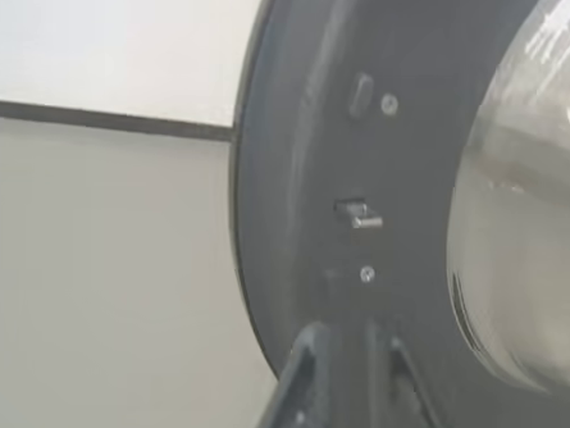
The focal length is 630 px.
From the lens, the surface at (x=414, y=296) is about 0.248 metres away.
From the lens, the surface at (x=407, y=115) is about 0.214 metres away.
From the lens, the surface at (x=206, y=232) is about 1.162 metres away.
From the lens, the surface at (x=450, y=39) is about 0.208 metres away.
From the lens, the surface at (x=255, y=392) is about 0.787 metres away.
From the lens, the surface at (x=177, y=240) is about 1.127 metres away.
